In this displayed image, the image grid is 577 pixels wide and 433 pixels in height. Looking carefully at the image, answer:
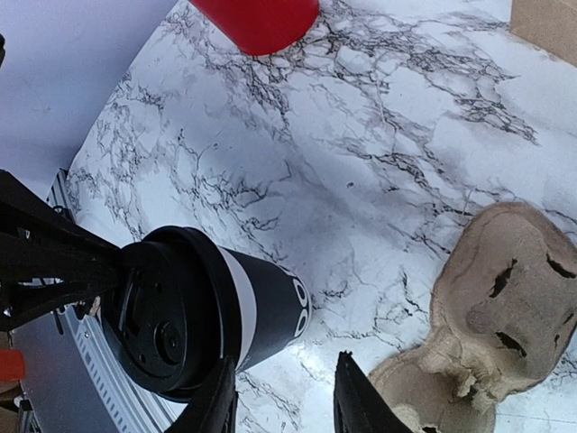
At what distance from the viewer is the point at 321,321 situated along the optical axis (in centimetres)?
21.3

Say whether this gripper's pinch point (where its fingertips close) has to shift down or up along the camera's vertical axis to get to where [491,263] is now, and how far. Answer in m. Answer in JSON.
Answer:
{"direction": "up", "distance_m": 0.025}

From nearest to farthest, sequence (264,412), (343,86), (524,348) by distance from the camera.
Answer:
(524,348), (264,412), (343,86)

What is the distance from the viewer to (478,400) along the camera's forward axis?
0.14m

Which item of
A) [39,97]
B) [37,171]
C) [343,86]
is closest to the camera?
[343,86]

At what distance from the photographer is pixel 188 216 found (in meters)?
0.30

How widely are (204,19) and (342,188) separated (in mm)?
332

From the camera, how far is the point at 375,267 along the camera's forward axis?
8.01 inches

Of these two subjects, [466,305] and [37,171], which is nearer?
[466,305]

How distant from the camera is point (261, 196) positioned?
260 millimetres

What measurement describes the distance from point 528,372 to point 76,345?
1.712 ft

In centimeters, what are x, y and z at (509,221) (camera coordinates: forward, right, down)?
(14.2, 12.8, 0.4)

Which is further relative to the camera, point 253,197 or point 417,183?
point 253,197

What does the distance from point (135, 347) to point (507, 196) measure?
0.23 m

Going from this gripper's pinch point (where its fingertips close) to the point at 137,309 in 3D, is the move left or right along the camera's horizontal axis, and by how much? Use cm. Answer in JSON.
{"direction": "left", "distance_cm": 6.8}

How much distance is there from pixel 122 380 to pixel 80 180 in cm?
32.5

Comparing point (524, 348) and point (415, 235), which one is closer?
point (524, 348)

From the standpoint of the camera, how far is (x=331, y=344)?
0.675 ft

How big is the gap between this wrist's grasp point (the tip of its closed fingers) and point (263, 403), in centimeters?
16.1

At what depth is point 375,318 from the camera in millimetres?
195

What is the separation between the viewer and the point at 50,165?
0.51 meters

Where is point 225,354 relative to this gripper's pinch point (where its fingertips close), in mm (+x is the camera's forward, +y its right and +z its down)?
(21, -23, 4)

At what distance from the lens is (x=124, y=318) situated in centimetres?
13.3

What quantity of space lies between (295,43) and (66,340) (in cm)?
53.1

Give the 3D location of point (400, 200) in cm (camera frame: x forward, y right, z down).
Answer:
(20.4, 8.2, -0.9)

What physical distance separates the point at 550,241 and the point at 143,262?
0.23 meters

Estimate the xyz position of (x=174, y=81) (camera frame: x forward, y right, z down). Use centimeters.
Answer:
(36.5, -13.9, -17.2)
